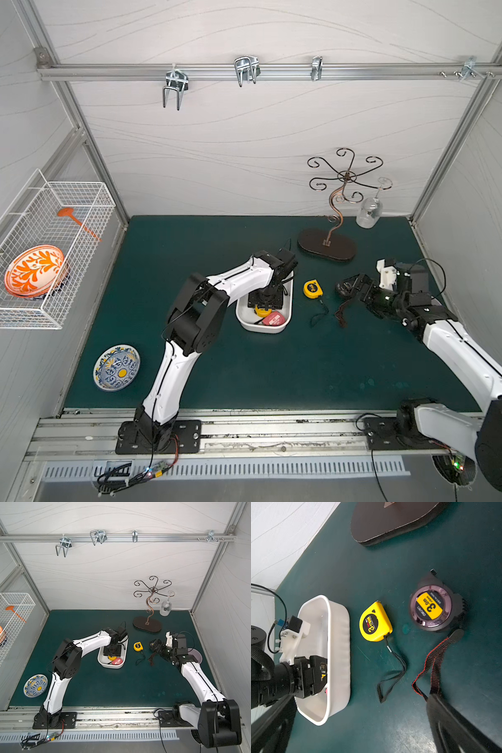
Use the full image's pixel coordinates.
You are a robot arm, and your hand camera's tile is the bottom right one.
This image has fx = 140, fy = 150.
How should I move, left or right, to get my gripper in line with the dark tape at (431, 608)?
right
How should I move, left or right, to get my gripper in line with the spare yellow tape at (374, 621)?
right
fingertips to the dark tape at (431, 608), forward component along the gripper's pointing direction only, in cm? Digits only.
10.1
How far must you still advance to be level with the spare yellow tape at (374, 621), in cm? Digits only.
16.1
